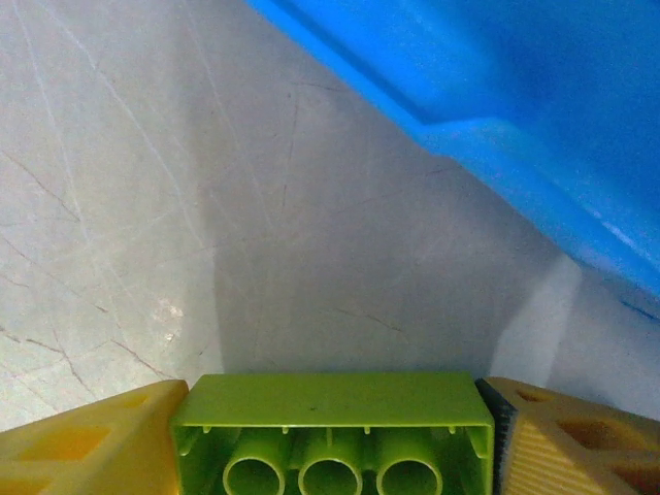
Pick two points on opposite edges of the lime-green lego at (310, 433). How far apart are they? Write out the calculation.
Actual size ≈ 6.4 cm
Endpoints: (171, 433), (493, 433)
Size in pixels = 493 - 171 = 322 px
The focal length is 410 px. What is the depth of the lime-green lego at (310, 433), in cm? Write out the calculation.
Depth = focal length · actual size / size in pixels = 410 · 6.4 / 322 = 8.1 cm
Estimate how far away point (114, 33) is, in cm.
8.8
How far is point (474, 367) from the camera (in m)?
0.097
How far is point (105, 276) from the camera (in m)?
0.100
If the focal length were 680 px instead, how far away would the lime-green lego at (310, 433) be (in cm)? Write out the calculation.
Depth = focal length · actual size / size in pixels = 680 · 6.4 / 322 = 13.5 cm
